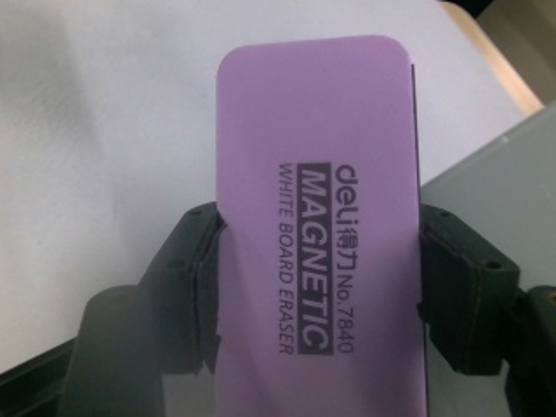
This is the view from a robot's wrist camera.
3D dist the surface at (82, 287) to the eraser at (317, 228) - 10.0 cm.
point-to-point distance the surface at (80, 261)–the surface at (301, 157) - 10.3 cm.
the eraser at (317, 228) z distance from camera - 8.2 cm.
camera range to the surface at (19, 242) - 13.7 cm.
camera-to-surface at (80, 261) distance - 14.1 cm.
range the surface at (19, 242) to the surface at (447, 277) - 14.2 cm.
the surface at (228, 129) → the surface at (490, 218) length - 7.0 cm.
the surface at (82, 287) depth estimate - 13.7 cm.
